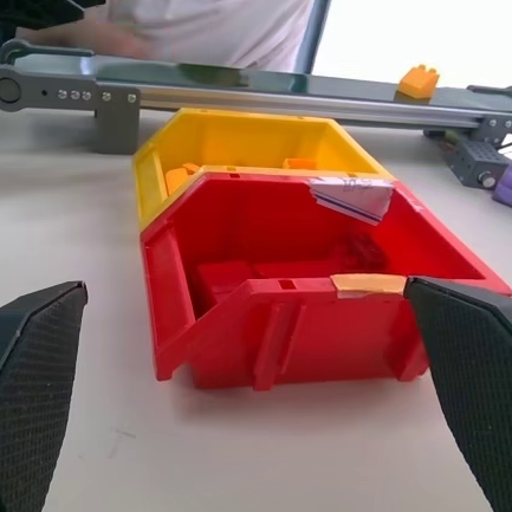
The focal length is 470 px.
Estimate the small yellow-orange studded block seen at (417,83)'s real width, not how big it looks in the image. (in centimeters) Somewhere near 3.9 cm.
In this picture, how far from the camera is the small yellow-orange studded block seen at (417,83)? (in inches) About 21.9 in.
